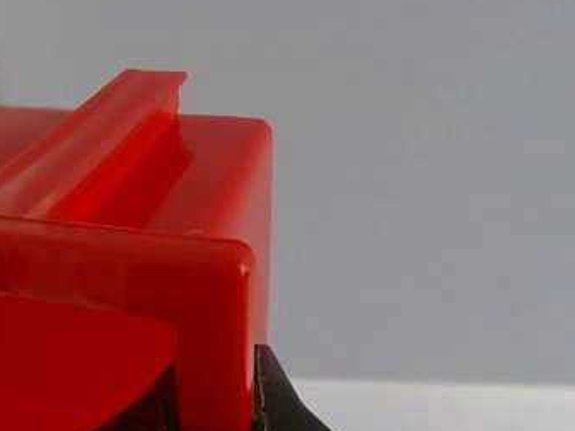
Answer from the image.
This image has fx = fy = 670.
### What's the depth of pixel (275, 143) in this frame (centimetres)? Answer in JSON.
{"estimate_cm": 63.5}

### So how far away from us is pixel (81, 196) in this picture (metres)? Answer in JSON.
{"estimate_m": 0.109}

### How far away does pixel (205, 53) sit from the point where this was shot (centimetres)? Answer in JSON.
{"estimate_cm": 57.3}

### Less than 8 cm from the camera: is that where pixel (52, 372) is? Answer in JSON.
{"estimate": false}

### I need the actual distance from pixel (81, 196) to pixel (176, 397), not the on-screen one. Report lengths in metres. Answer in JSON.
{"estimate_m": 0.037}

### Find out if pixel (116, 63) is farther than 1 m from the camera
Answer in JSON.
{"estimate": false}

